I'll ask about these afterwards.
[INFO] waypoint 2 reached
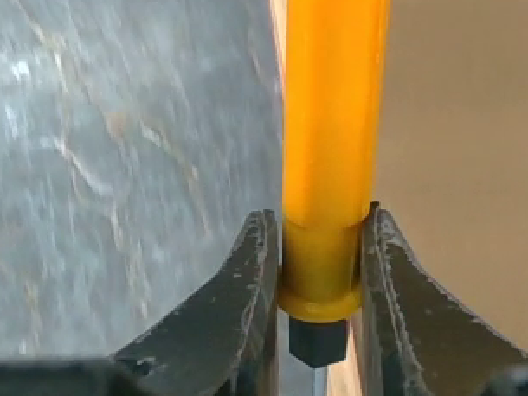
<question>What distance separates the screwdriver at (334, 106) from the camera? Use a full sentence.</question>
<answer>The screwdriver at (334, 106) appears at a camera distance of 11.9 centimetres.</answer>
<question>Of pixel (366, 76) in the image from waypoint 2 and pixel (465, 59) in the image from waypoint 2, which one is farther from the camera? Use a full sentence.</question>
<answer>Depth comparison of pixel (465, 59) in the image from waypoint 2 and pixel (366, 76) in the image from waypoint 2: the farther is pixel (465, 59) in the image from waypoint 2.</answer>
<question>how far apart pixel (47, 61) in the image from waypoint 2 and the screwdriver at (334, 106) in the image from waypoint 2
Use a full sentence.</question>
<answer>The vector from pixel (47, 61) in the image from waypoint 2 to the screwdriver at (334, 106) in the image from waypoint 2 has a length of 26.9 centimetres.</answer>
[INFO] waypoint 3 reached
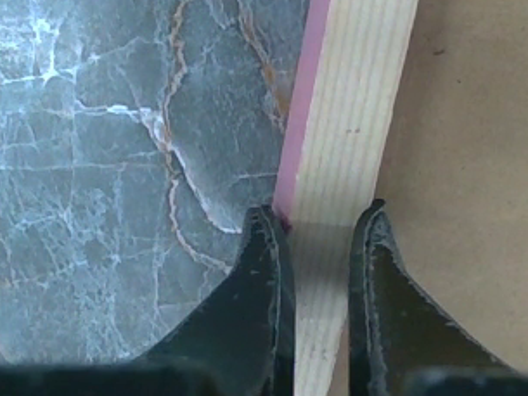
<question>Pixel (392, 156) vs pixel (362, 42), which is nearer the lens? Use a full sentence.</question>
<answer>Out of pixel (392, 156) and pixel (362, 42), closest to the camera is pixel (362, 42).</answer>
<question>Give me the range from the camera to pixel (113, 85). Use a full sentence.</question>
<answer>Measured from the camera, pixel (113, 85) is 14.6 centimetres away.</answer>
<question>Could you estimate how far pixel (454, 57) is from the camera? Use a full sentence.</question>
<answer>The estimated depth of pixel (454, 57) from the camera is 14.9 centimetres.</answer>
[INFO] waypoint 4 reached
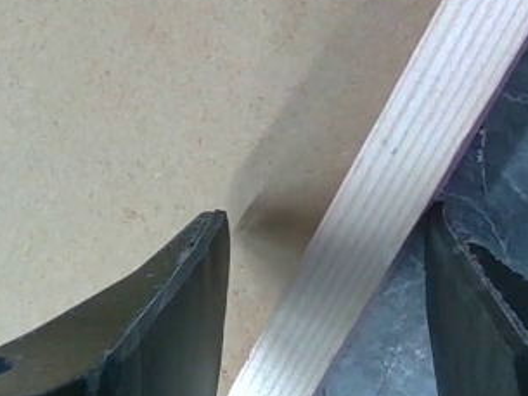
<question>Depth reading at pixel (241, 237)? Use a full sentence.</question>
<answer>From where the picture was taken, pixel (241, 237) is about 16.6 centimetres away.</answer>
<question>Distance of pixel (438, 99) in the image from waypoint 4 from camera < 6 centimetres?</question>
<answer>Nope.</answer>
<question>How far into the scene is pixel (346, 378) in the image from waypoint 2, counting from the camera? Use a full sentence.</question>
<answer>By my estimate, pixel (346, 378) in the image from waypoint 2 is 33.6 centimetres from the camera.</answer>
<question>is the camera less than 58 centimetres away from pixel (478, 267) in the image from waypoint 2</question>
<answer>Yep.</answer>
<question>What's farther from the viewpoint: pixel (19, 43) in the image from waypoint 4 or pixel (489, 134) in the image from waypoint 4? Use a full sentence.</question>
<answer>Measured from the camera, the farther of pixel (19, 43) in the image from waypoint 4 and pixel (489, 134) in the image from waypoint 4 is pixel (19, 43) in the image from waypoint 4.</answer>
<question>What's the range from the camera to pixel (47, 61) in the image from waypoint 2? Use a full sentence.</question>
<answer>From where the picture was taken, pixel (47, 61) in the image from waypoint 2 is about 35.8 centimetres away.</answer>
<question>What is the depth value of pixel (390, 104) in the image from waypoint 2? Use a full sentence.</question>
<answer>Relative to the camera, pixel (390, 104) in the image from waypoint 2 sits at a depth of 35.4 centimetres.</answer>
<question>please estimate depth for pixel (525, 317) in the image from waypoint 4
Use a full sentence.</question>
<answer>In camera coordinates, pixel (525, 317) in the image from waypoint 4 has a depth of 8.9 centimetres.</answer>
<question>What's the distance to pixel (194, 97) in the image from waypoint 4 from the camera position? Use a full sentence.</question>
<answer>The camera sees pixel (194, 97) in the image from waypoint 4 at a depth of 16.1 centimetres.</answer>
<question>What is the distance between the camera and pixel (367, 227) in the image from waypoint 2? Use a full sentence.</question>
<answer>The scene depth at pixel (367, 227) in the image from waypoint 2 is 13.0 centimetres.</answer>
